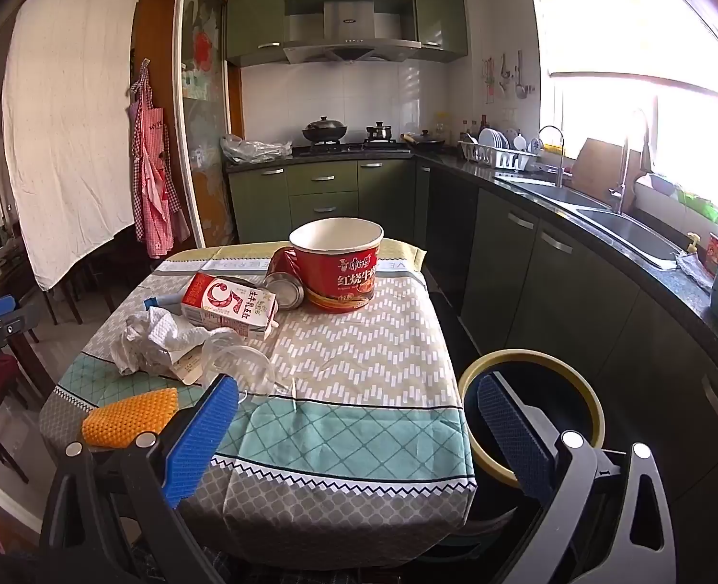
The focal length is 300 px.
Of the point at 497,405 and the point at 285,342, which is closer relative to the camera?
the point at 497,405

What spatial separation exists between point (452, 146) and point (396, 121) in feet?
1.67

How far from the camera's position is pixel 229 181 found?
174.2cm

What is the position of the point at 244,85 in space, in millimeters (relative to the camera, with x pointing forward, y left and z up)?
(1798, 906, 1651)

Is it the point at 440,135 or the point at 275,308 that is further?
the point at 440,135

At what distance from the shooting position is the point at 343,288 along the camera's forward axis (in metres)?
0.39

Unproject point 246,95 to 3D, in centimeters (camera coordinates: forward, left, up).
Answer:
(184.7, 88.7, 157.0)

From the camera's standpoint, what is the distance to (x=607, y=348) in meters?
0.51

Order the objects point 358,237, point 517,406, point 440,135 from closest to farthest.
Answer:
point 517,406
point 358,237
point 440,135

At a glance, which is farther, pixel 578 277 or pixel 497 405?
pixel 578 277

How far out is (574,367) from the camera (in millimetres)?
628

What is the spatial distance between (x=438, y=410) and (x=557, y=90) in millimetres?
1745

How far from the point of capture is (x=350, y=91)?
194.5cm

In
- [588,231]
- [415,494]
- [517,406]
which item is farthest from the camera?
[588,231]

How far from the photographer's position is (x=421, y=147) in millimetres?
1876

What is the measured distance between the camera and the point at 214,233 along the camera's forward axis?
5.172 feet

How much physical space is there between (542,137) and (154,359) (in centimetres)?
180.8

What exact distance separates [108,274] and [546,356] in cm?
225.2

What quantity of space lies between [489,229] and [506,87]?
1174 millimetres

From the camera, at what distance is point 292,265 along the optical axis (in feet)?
1.37

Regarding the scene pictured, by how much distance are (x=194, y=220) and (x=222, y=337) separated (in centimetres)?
127.2

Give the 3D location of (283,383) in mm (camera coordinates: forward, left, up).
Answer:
(302, 82, -99)

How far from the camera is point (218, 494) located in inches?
7.73
